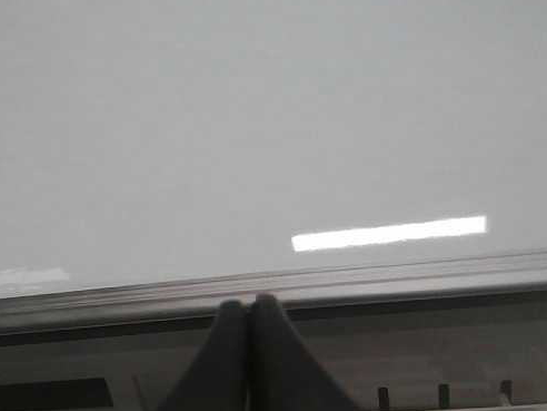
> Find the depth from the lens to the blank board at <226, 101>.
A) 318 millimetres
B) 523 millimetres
A
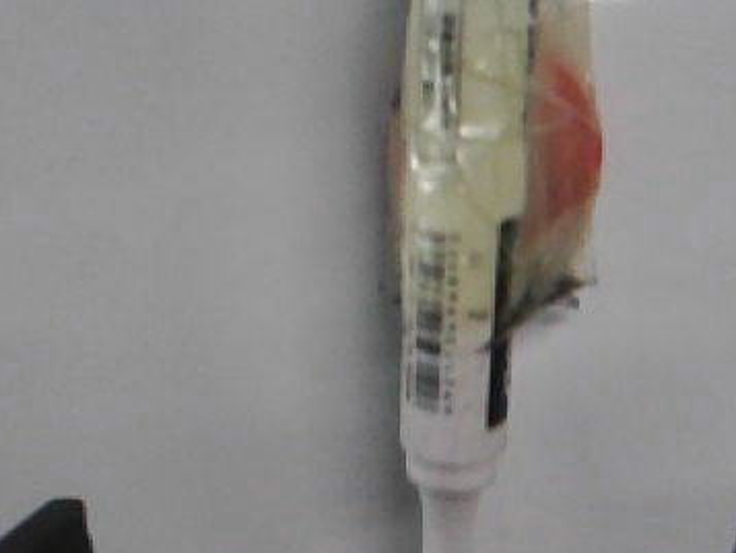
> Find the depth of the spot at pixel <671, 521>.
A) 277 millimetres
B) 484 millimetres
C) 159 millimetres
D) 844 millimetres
C
